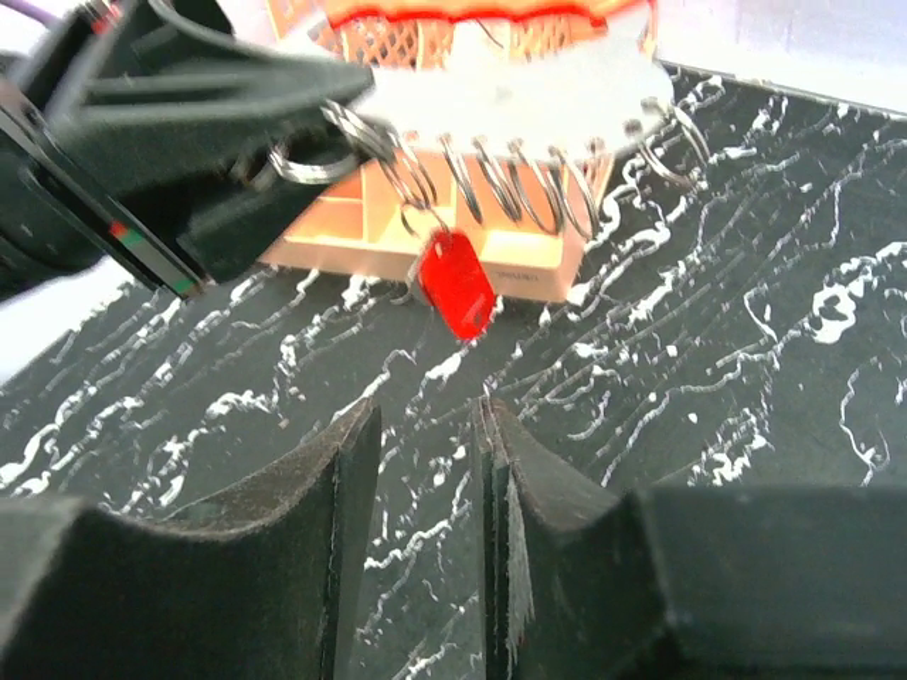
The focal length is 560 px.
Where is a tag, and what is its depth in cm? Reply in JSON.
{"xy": [451, 276], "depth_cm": 17.1}
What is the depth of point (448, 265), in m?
0.168
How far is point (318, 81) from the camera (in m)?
0.150
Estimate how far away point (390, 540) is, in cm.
35.1
